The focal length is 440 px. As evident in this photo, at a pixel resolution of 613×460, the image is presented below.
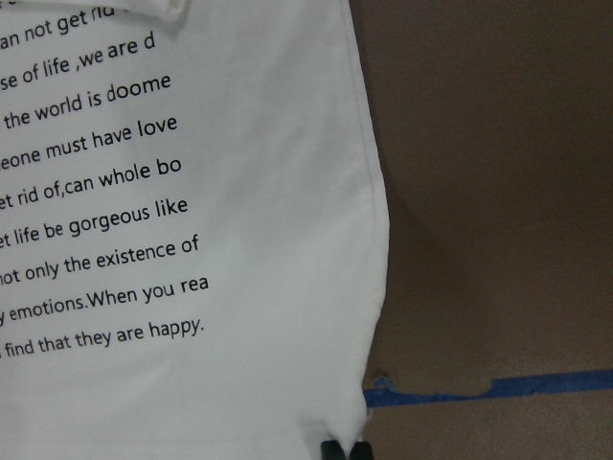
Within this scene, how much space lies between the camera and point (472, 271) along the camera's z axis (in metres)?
0.226

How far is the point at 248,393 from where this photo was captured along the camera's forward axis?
0.816ft

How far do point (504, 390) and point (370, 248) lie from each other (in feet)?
0.331

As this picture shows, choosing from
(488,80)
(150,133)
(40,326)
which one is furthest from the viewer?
(40,326)

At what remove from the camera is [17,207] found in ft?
0.866

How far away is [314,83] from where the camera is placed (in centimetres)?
22.8

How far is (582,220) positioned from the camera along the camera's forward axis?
8.45 inches

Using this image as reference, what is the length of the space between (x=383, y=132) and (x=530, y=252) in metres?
0.094

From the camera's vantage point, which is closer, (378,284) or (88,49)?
(378,284)

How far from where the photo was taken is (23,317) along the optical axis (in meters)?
0.271

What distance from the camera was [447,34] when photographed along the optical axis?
0.714ft

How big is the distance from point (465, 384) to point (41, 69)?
29.2 centimetres

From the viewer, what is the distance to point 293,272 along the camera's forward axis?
23.9cm

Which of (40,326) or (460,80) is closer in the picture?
(460,80)

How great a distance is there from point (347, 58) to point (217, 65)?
69 mm

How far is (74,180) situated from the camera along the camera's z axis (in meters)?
0.256

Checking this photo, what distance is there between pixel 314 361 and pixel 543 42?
0.639ft

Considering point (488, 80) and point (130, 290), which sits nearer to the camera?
point (488, 80)

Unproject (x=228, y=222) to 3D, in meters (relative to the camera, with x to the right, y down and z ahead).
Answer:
(-0.043, -0.003, 0.243)

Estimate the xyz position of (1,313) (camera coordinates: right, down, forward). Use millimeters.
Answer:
(-190, 53, 274)

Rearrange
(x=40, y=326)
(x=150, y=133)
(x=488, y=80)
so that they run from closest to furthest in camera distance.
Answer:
(x=488, y=80), (x=150, y=133), (x=40, y=326)

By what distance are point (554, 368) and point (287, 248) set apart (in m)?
0.149

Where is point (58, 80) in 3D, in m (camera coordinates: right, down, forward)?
(-0.142, -0.085, 0.252)
